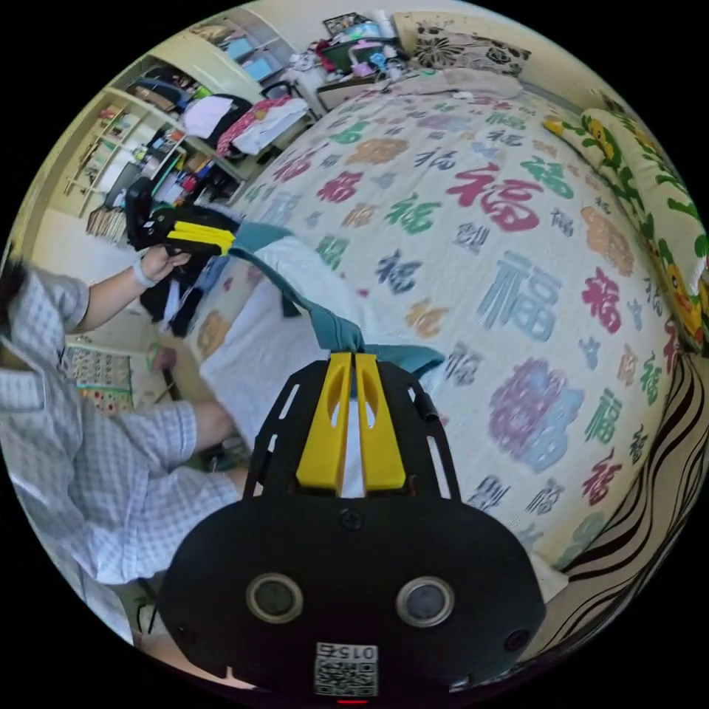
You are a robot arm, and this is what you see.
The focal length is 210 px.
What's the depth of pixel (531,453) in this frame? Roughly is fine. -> Approx. 19 centimetres.
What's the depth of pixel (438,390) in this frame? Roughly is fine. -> Approx. 24 centimetres.
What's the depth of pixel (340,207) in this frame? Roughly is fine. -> Approx. 33 centimetres.
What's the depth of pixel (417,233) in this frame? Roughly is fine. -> Approx. 27 centimetres.
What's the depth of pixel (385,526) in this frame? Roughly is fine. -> Approx. 4 centimetres.
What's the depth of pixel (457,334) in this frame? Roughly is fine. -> Approx. 24 centimetres.
